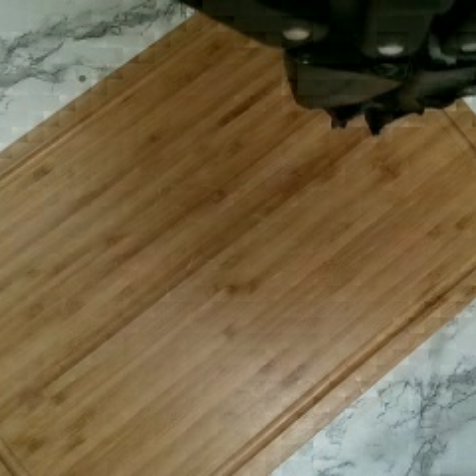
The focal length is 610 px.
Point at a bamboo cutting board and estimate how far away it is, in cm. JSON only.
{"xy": [219, 268], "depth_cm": 43.3}
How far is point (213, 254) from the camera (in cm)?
43.5
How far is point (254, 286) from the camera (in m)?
0.43
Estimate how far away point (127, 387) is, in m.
0.42
